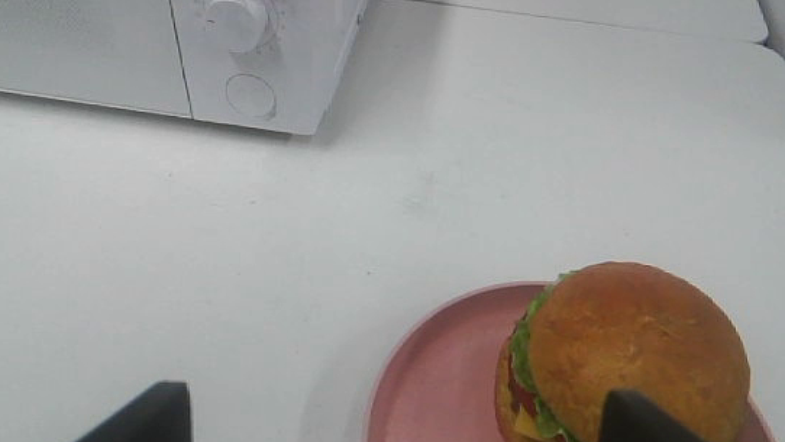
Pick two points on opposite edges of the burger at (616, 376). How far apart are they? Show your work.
Physical size ≈ 11.8 cm
Opposite edges: (497, 416), (738, 336)
Size in the image = √((738 − 497)² + (416 − 336)²) = 254 px
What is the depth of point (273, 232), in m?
0.480
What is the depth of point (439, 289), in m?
0.453
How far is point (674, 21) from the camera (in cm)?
68.6
